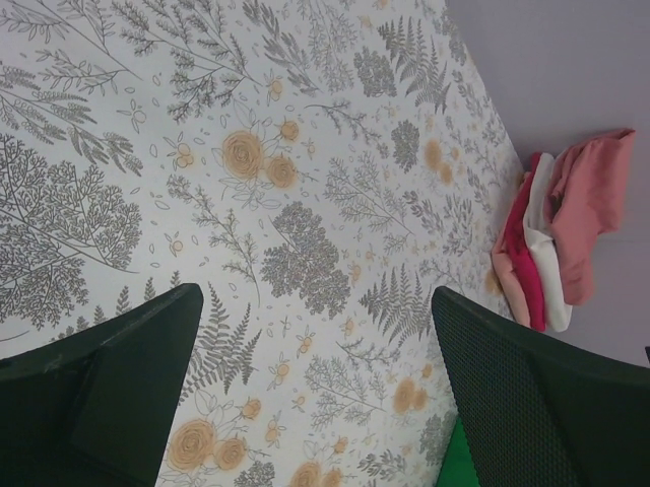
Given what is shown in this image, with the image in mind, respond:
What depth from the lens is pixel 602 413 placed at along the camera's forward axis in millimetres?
60

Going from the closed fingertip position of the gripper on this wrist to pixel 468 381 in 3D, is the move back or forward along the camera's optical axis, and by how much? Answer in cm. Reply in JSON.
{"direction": "back", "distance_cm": 3.6}

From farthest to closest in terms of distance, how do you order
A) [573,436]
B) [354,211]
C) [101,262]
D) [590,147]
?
[590,147]
[354,211]
[101,262]
[573,436]

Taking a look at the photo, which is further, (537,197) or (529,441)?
(537,197)

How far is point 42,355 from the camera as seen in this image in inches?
3.19

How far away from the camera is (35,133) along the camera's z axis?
0.233 metres

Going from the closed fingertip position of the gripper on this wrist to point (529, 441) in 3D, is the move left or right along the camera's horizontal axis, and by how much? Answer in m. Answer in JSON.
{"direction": "right", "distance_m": 0.045}

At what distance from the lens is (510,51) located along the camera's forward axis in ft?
1.852

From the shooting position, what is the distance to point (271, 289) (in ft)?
1.173

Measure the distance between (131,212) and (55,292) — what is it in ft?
0.226

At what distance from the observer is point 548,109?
0.619 metres

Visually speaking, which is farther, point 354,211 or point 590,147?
point 590,147

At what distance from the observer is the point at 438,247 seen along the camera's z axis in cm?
54.1

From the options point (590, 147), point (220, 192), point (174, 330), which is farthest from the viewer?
point (590, 147)

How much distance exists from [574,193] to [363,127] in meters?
0.393

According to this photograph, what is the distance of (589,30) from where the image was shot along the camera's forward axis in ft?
1.632

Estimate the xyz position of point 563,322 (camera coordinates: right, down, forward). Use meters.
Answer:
(0.452, 0.138, 0.724)

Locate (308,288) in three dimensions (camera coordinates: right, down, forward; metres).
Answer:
(-0.008, 0.040, 0.387)

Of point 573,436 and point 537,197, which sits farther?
point 537,197

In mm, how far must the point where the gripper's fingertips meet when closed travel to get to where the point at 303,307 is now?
238

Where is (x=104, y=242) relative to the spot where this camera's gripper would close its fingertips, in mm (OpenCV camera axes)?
(-140, -21, 113)

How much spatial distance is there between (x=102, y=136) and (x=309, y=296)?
22.2 cm

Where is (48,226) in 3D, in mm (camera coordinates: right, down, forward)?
(-164, -13, 241)

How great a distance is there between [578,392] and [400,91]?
453 mm

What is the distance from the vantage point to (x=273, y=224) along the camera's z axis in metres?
0.355

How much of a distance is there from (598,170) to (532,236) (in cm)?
18.1

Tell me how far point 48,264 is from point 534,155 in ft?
2.435
